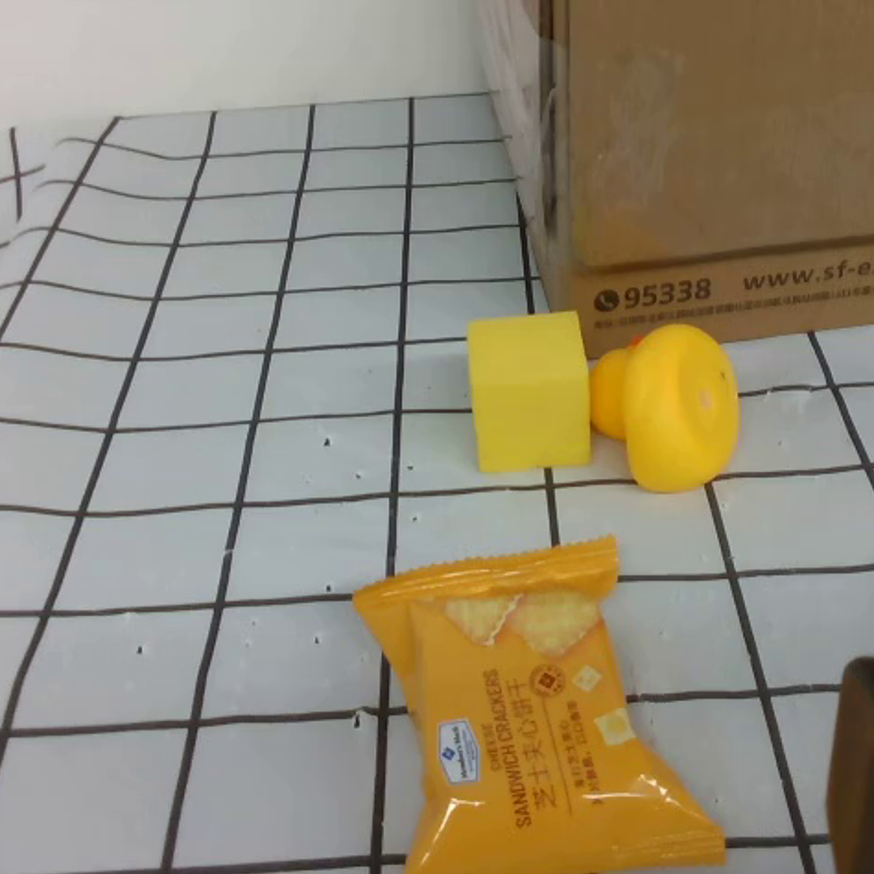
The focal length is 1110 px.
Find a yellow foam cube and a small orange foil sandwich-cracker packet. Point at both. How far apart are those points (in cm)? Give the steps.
Yellow foam cube: pixel (528, 391), depth: about 32.9 cm
Small orange foil sandwich-cracker packet: pixel (537, 710), depth: about 25.0 cm
Offset across the image: about 7.7 cm
Depth offset = 32.9 - 25.0 = 7.9 cm
Distance = sqrt(offset across the image^2 + depth offset^2) = sqrt(7.7^2 + 7.9^2) = 11.0 cm
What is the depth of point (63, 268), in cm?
45.1
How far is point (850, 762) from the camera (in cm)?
10.8
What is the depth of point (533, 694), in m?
0.253
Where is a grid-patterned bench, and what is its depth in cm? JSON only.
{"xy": [179, 461], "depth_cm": 36.1}
